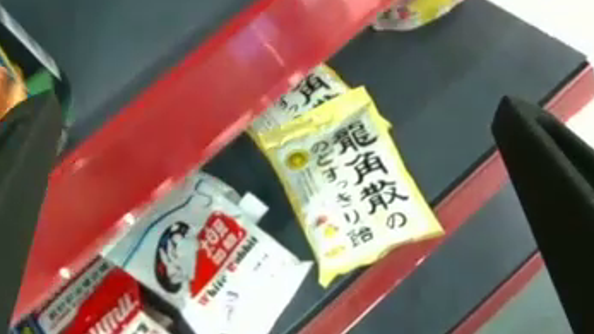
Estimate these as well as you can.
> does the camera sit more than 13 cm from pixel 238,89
yes
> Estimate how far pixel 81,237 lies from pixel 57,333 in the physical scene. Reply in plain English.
Around 44.1 cm.
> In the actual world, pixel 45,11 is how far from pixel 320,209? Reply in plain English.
Somewhere around 39.5 cm.
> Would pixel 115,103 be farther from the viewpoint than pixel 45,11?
no
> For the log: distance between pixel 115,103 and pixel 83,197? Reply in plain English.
Estimated: 4.0 cm.
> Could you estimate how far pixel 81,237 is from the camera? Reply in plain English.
About 22.4 cm.
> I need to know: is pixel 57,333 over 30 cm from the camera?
yes
